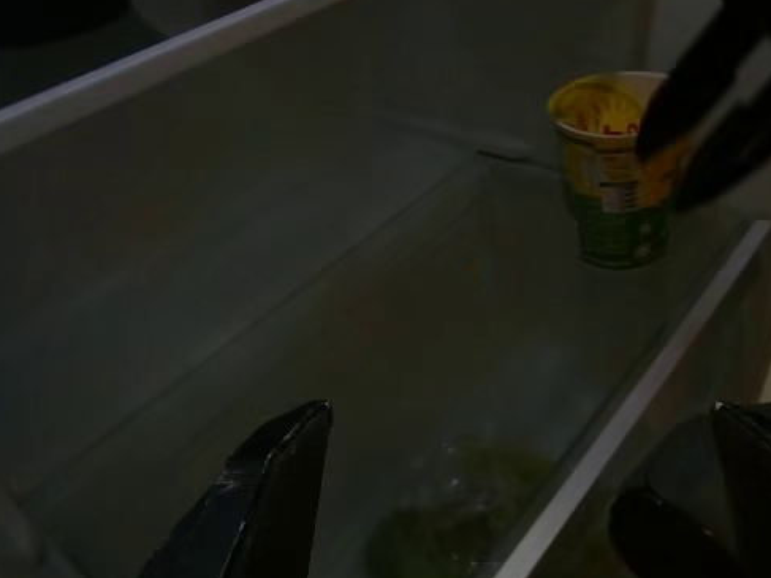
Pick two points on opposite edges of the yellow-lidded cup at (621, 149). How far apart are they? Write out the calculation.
Physical span ≈ 12.3 cm
Endpoints: (607, 73), (644, 264)
Span in pixels = sqrt((644 - 607)^2 + (264 - 73)^2) = 195 px
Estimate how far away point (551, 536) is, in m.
0.280
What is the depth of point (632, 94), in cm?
40.6
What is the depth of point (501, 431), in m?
0.514
